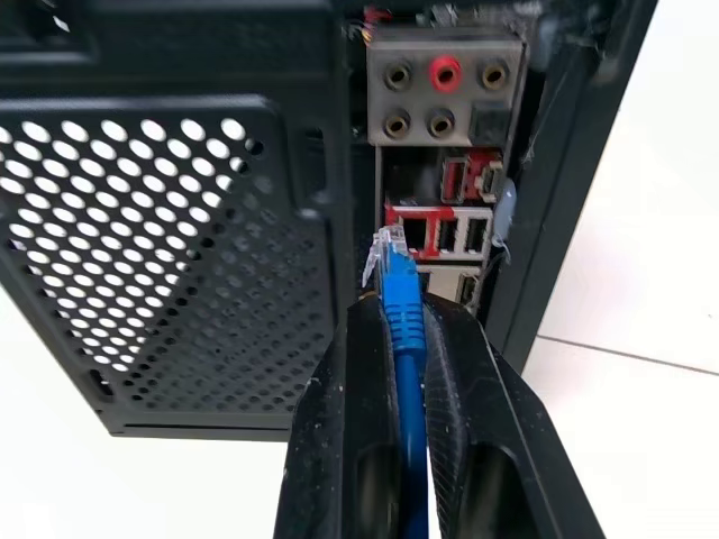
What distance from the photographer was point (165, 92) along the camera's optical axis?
107 mm

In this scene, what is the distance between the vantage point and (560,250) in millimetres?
142

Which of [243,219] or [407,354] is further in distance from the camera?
[243,219]

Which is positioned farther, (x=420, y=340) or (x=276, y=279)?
(x=276, y=279)

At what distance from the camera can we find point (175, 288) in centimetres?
15.1

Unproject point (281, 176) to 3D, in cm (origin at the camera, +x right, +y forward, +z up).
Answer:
(-2.0, 12.3, 2.6)

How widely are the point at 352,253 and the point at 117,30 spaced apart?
8.3 centimetres

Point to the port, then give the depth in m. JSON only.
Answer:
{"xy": [415, 235], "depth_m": 0.139}

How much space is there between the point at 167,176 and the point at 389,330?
0.083 meters

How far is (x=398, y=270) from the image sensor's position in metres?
0.093

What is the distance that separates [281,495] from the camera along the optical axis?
55 millimetres

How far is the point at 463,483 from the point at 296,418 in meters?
0.025

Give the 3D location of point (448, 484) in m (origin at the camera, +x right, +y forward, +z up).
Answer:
(0.014, 0.063, -0.031)

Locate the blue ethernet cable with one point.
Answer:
(403, 326)

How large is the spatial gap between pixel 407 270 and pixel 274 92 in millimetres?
55

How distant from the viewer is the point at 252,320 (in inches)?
6.30

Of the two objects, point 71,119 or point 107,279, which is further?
point 107,279

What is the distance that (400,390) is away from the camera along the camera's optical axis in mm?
76

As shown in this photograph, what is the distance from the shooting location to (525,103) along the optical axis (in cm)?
11.2
